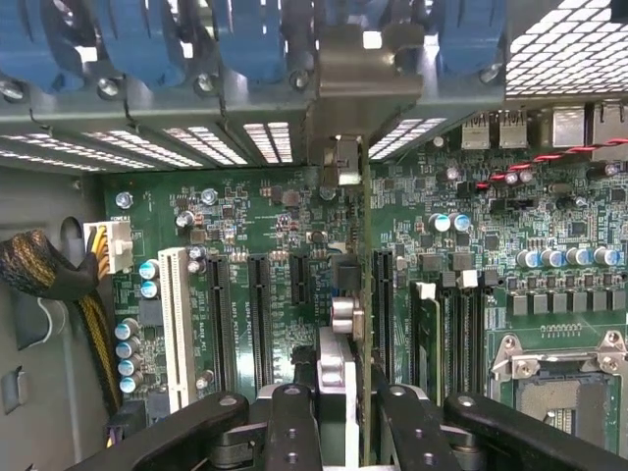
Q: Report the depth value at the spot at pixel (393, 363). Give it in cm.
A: 19.6
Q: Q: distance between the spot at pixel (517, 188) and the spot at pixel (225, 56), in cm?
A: 17.1
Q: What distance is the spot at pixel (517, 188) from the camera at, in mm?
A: 194
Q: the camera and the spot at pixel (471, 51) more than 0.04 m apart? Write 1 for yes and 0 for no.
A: 1
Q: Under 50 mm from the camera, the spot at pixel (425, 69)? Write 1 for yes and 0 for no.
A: 0
